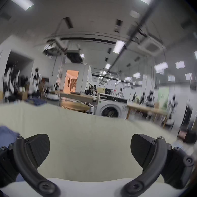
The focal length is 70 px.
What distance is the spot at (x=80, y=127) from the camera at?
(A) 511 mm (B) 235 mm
(A) 511 mm
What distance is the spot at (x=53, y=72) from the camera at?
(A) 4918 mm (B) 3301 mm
(A) 4918 mm
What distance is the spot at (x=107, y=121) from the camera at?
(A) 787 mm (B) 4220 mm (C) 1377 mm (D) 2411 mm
(A) 787 mm
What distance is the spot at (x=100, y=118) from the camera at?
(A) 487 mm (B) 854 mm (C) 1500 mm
(B) 854 mm
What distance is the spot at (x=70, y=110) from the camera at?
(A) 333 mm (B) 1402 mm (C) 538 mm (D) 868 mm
(D) 868 mm
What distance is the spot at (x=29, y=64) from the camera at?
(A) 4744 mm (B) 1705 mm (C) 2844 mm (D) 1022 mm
(C) 2844 mm
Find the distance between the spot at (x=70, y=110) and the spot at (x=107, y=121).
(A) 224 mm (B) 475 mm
(B) 475 mm
